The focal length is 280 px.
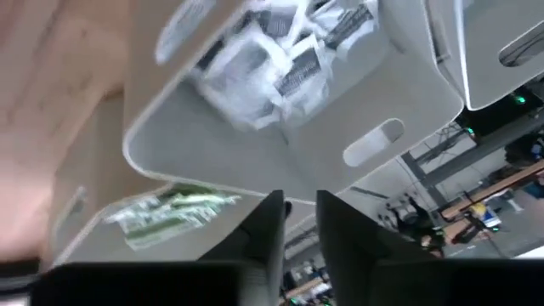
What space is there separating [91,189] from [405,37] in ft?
0.746

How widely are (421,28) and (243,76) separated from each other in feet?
0.365

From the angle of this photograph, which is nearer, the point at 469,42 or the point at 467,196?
the point at 469,42

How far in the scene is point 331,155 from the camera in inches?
10.02

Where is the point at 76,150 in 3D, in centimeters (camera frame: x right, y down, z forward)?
(-14.1, -0.3, 19.3)

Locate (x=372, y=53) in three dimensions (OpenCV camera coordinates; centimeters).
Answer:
(7.9, -8.3, 22.7)

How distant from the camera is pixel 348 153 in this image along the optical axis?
0.250 metres

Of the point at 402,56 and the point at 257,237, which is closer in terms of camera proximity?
the point at 257,237

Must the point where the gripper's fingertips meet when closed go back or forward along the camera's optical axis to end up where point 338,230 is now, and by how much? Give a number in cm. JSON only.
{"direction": "back", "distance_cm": 3.4}

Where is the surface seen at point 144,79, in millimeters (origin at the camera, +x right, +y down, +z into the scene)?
(-50, -29, 105)

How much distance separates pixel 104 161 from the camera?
0.507ft

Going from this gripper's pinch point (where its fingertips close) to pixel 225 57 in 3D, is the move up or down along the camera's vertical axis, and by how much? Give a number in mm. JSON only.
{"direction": "up", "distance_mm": 76}

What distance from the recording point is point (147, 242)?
24.7 cm

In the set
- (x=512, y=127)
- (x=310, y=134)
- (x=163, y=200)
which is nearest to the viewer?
(x=163, y=200)

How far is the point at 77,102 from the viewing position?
0.178 meters

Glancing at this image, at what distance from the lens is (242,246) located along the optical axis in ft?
0.207

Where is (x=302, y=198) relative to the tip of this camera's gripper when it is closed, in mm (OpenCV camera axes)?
(10, 17, 116)

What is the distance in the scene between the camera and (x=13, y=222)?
25.1 cm

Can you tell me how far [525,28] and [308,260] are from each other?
132.95 inches

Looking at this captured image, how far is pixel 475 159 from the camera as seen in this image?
2.335m

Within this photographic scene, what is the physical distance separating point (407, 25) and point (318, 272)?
10.951 ft

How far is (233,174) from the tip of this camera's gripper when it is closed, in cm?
7.4

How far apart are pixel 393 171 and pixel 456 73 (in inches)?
132.37

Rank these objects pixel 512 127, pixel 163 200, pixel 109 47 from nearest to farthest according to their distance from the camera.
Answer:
1. pixel 109 47
2. pixel 163 200
3. pixel 512 127

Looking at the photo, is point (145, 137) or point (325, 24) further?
point (325, 24)

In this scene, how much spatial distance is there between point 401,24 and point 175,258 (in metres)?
0.271

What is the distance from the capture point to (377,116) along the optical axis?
239mm
